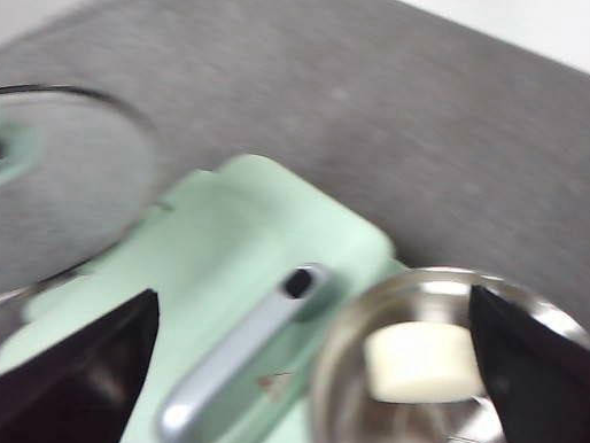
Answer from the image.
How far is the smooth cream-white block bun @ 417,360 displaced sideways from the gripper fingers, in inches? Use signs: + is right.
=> 2.2
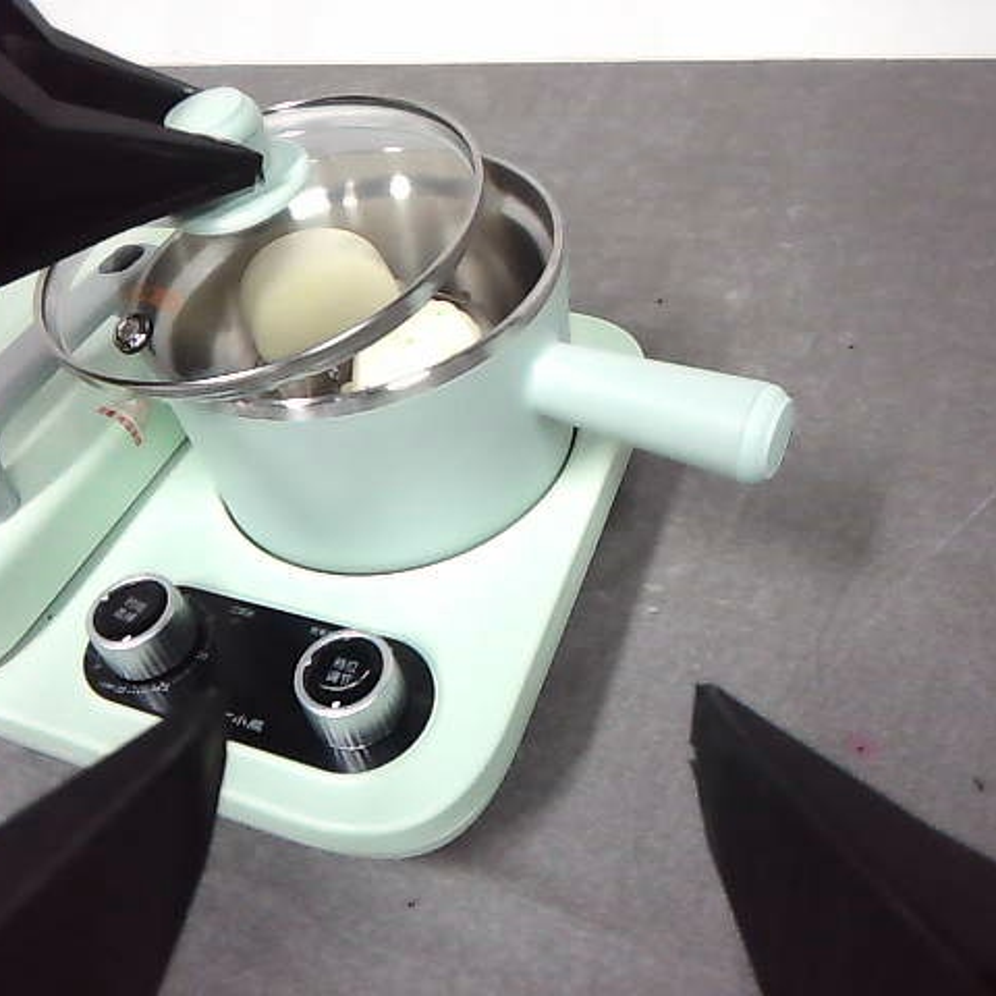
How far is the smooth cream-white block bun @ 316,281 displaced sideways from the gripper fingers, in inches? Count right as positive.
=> -2.1
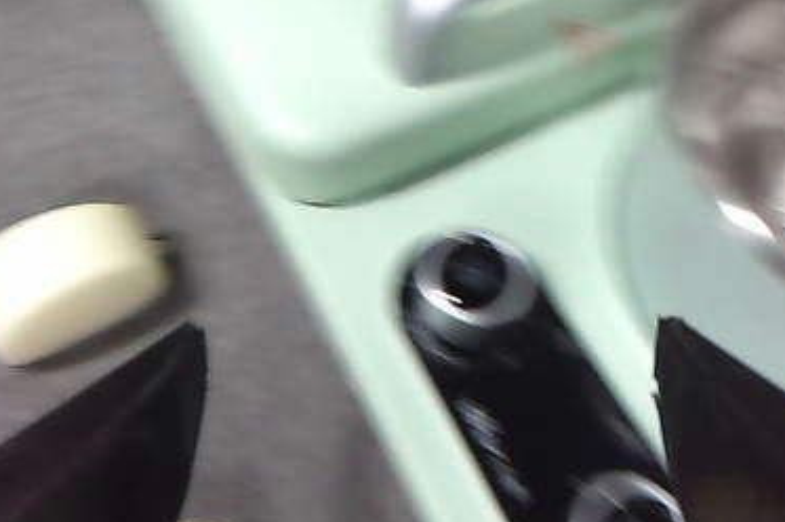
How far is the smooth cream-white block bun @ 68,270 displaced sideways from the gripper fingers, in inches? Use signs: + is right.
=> -4.9
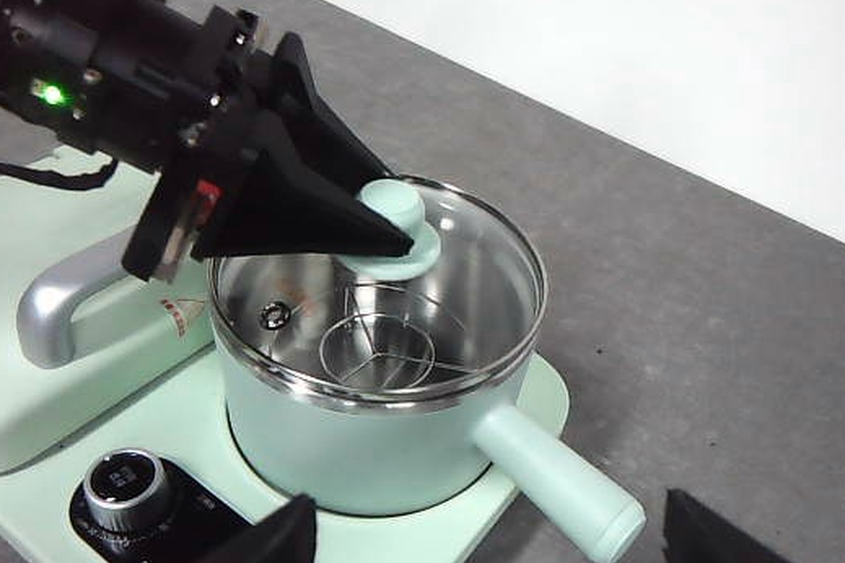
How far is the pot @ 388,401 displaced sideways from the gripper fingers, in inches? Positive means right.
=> -1.6
